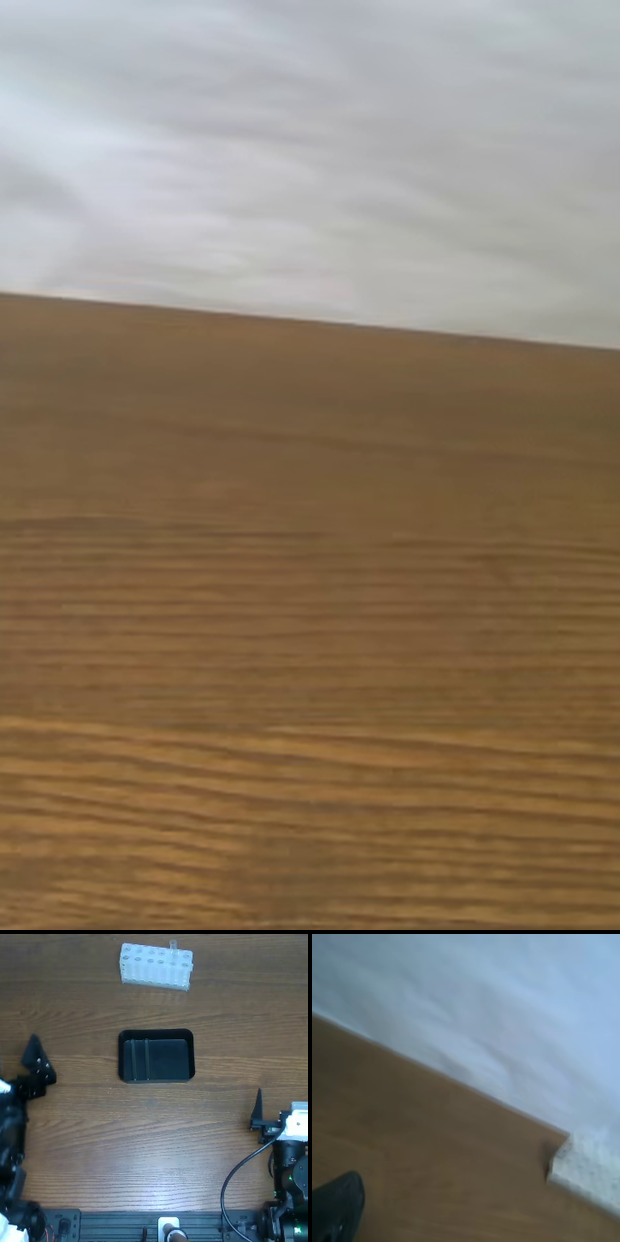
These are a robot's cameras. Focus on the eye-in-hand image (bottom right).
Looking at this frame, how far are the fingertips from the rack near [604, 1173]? 412 mm
